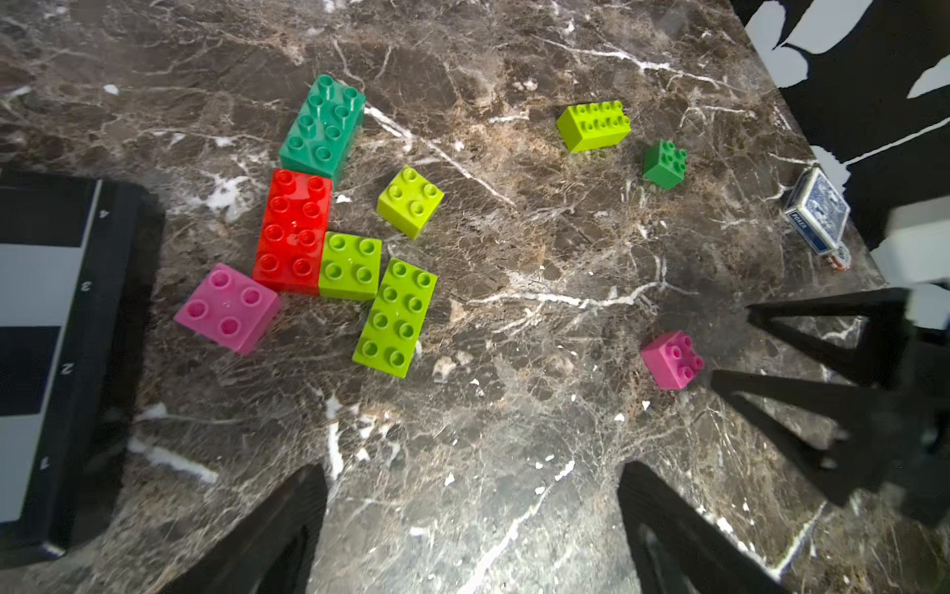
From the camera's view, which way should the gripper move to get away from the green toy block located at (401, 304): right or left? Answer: right
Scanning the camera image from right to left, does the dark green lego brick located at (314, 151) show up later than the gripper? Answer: yes
